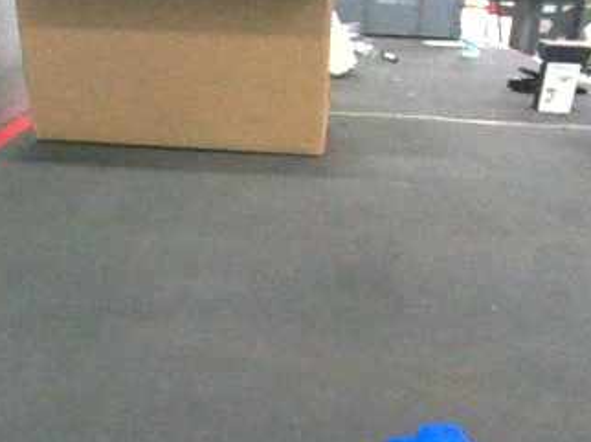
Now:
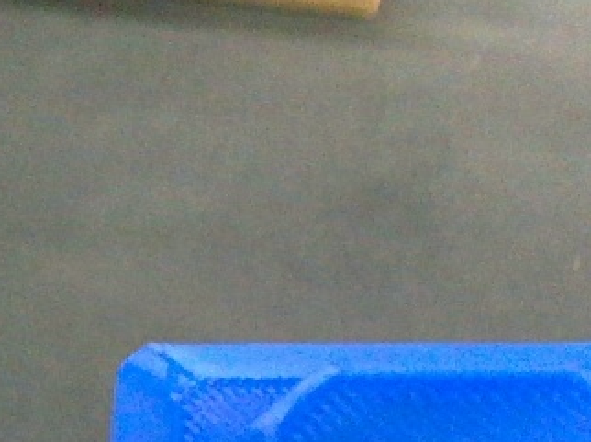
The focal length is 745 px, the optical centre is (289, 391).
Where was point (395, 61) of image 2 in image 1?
[344, 186]
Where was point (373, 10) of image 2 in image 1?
[321, 150]
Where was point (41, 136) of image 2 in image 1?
[98, 250]
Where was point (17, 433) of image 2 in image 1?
[154, 420]
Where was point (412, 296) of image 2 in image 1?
[388, 332]
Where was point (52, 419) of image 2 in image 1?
[174, 411]
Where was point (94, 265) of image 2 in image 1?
[168, 327]
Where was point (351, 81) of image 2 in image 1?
[315, 201]
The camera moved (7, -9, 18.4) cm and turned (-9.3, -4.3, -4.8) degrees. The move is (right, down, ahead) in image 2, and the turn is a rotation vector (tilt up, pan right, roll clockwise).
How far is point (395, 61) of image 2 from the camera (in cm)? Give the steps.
In image 1: (344, 186)
Lens distortion: small
With the camera's turn undone = (344, 186) rotated by (9.3, 4.3, 4.8) degrees = (429, 54)
Parallax in x = 429 - 395 = 34 px
Pixels from centre = 429 - 289 = 140 px
Depth = (focal length * move right - pixels from centre * move ahead) / parallax = (745 * 7 - 140 * 18.4) / 34 = (5215 - 2576) / 34 = 2639 / 34 = 77.6 cm
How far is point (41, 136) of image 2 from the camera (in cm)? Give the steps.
In image 1: (98, 250)
Lens distortion: small
With the camera's turn undone = (98, 250) rotated by (9.3, 4.3, 4.8) degrees = (167, 109)
Parallax in x = 167 - 41 = 126 px
Pixels from centre = 167 - 289 = -122 px
Depth = (focal length * move right - pixels from centre * move ahead) / parallax = (745 * 7 - (-122) * 18.4) / 126 = (5215 - (-2244.8)) / 126 = 7459.8 / 126 = 59.2 cm
